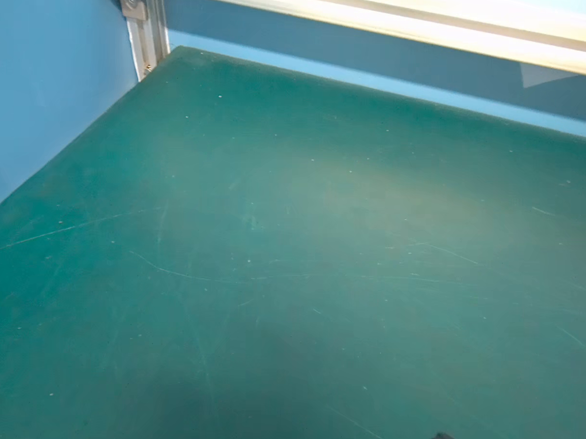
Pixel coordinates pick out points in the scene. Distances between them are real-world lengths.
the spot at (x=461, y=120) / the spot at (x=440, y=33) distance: 0.10 m
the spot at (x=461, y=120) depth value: 0.38 m
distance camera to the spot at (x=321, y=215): 0.25 m
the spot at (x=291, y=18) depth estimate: 0.37 m
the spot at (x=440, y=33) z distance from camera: 0.32 m
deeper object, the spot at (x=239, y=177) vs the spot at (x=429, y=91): the spot at (x=429, y=91)
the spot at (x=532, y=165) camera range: 0.34 m
